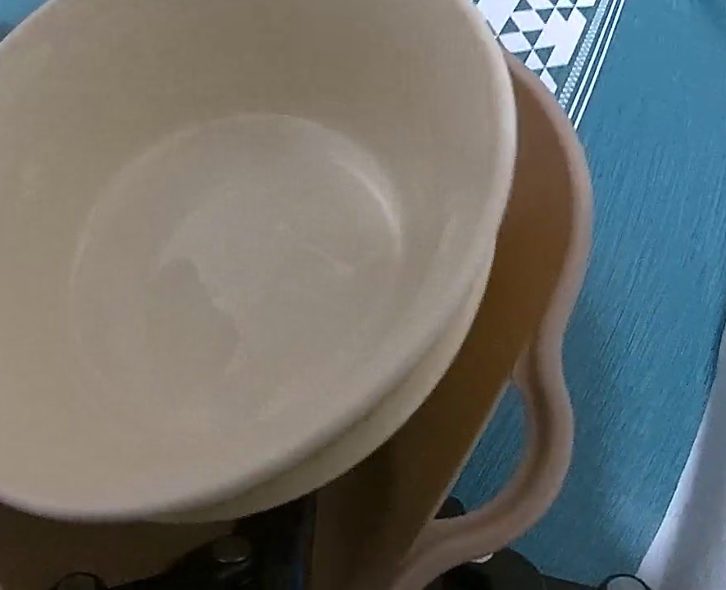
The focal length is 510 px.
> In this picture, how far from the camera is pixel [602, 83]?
~6.5 inches
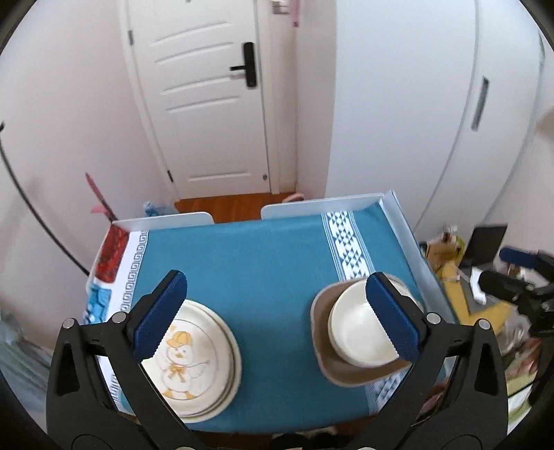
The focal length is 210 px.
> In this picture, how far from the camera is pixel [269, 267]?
~15.1 inches
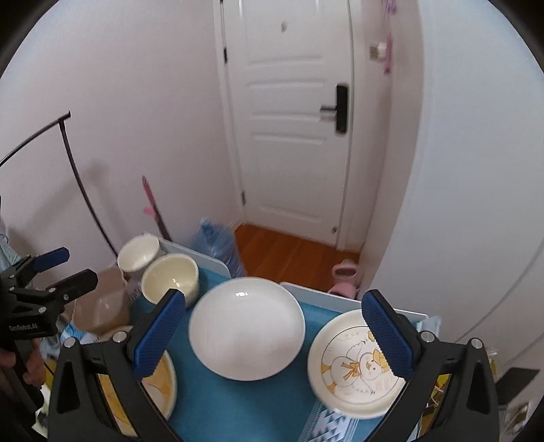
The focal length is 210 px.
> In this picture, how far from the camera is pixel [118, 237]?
~31.2 inches
